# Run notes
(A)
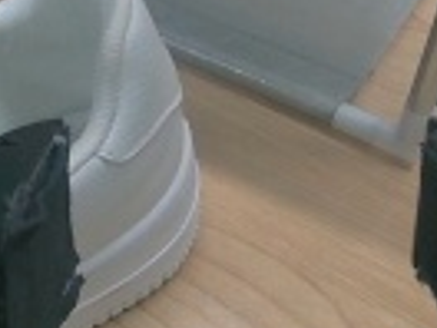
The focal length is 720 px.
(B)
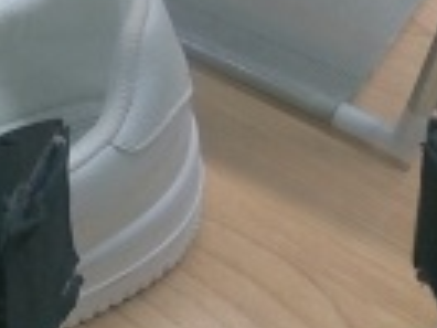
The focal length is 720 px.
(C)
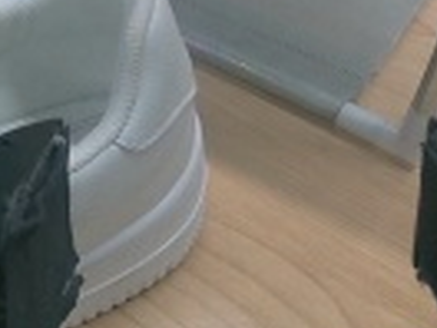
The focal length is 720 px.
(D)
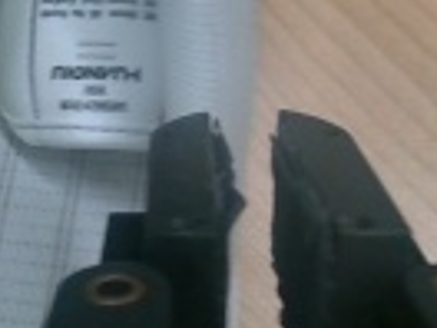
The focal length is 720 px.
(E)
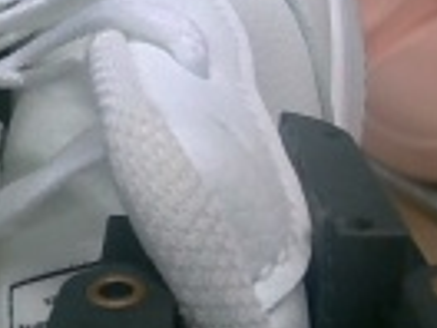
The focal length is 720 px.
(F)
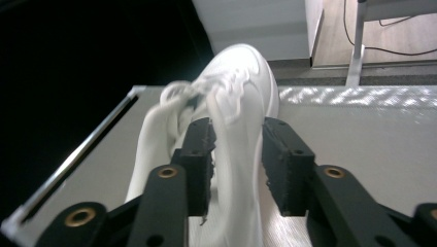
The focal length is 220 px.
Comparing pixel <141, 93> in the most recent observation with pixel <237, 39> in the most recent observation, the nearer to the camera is pixel <141, 93> in the most recent observation.
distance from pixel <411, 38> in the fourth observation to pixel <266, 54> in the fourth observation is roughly five centimetres
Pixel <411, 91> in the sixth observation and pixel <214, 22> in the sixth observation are one hundred fifty-nine centimetres apart.
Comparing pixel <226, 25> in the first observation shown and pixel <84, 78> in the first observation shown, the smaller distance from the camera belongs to pixel <84, 78> in the first observation shown.
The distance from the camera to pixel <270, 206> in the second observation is twenty-seven centimetres.
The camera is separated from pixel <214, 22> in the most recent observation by one hundred sixty-two centimetres.
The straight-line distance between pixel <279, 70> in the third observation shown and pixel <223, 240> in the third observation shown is eight centimetres.
